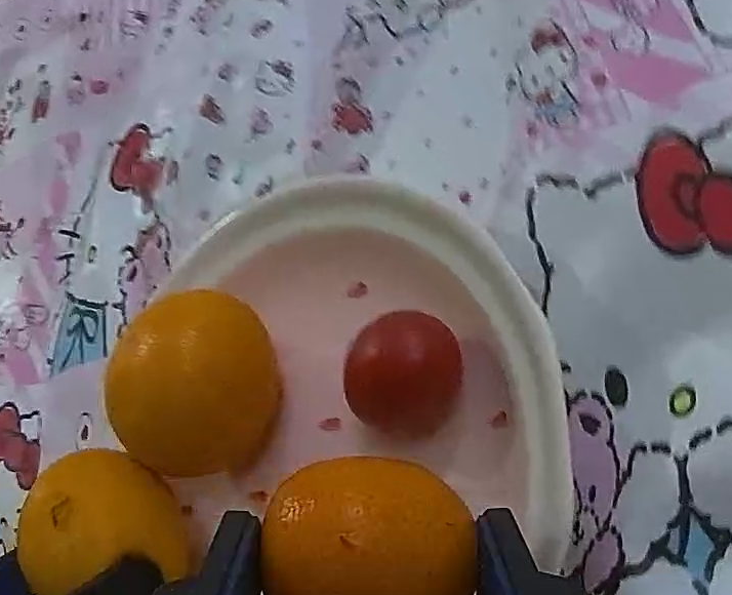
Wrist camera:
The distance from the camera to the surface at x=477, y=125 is 19.1 cm.
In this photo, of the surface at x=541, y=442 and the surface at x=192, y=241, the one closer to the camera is the surface at x=541, y=442.
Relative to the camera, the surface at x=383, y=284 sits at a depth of 19.5 cm.
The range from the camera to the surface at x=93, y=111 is 36.1 cm.
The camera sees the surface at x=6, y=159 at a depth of 38.9 cm.
